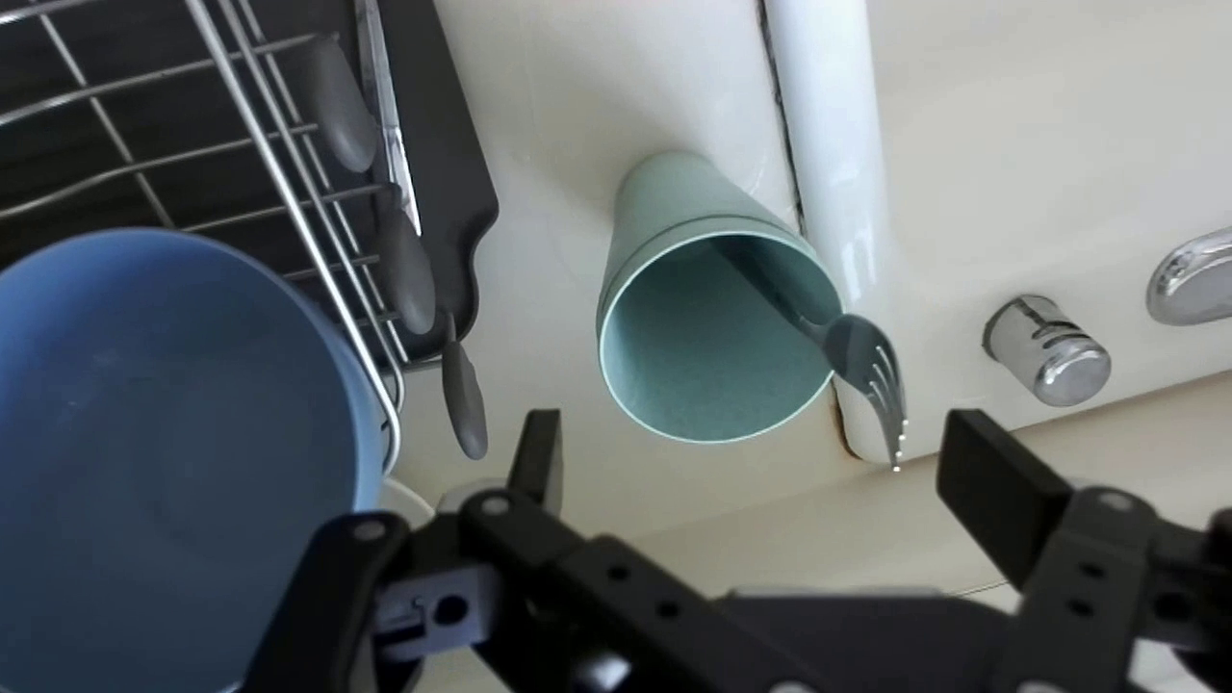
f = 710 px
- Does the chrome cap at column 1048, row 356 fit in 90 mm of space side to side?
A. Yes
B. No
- A
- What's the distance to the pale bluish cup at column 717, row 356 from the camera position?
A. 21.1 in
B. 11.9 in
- B
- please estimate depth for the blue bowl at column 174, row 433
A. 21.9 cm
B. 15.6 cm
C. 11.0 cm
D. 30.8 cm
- D
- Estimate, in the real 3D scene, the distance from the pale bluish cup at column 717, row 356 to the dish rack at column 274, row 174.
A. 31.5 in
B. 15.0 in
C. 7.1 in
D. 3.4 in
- C
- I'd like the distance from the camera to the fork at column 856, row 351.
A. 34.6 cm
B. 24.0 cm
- B
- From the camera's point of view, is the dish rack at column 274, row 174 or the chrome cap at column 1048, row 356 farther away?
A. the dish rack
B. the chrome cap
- B
